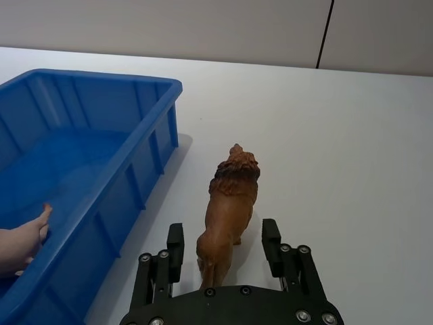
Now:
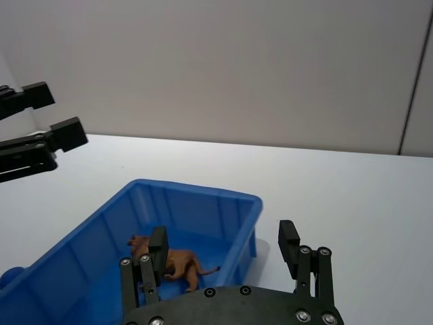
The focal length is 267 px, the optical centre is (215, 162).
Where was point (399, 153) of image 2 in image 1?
[317, 67]
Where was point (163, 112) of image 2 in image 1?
[74, 19]
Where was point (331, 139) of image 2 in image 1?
[257, 52]
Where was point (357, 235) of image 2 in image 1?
[275, 126]
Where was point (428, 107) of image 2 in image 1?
[343, 17]
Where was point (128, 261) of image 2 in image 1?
on the gripper
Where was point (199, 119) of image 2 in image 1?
[119, 29]
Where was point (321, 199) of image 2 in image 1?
[244, 101]
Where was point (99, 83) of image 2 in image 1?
out of view
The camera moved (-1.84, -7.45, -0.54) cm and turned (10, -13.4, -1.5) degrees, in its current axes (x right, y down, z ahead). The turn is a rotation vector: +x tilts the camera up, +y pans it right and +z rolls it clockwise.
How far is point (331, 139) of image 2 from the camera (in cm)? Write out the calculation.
Same point in image 1: (257, 52)
Lens distortion: small
With the camera's turn undone = (257, 52) rotated by (-10, 13.4, 1.5) degrees = (323, 100)
Parallax in y = 100 − 139 = -39 px
Pixels from centre = 100 − 162 = -62 px
Depth = (focal length × move down − pixels from centre × move ahead) / parallax = (267 × (-7.45) − (-62) × (-0.54)) / (-39) = (-1989.15 − 33.48) / (-39) = -2022.63 / (-39) = 51.9 cm
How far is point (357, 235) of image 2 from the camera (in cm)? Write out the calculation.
Same point in image 1: (275, 126)
Lens distortion: small
With the camera's turn undone = (275, 126) rotated by (-10, 13.4, 1.5) degrees = (345, 175)
Parallax in y = 175 − 235 = -60 px
Pixels from centre = 175 − 162 = 13 px
Depth = (focal length × move down − pixels from centre × move ahead) / parallax = (267 × (-7.45) − 13 × (-0.54)) / (-60) = (-1989.15 − (-7.02)) / (-60) = -1982.13 / (-60) = 33.0 cm
